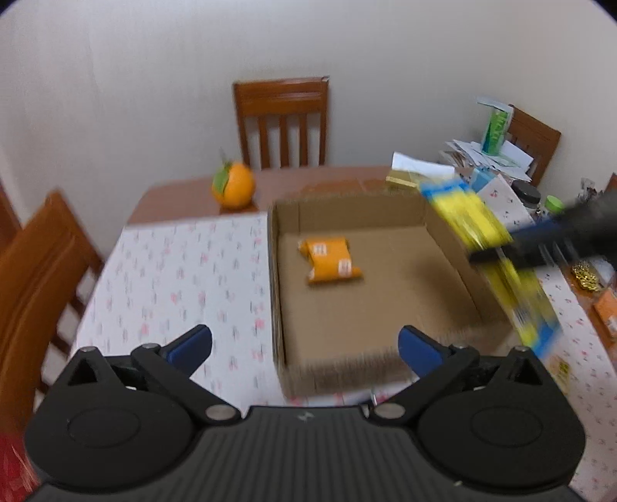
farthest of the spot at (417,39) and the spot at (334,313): The spot at (417,39)
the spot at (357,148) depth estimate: 50 inches
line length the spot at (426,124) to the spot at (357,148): 15 inches
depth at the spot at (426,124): 48 inches
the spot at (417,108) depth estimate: 45 inches
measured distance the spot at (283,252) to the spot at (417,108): 46 inches
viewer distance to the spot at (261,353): 12 inches
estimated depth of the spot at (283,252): 16 inches
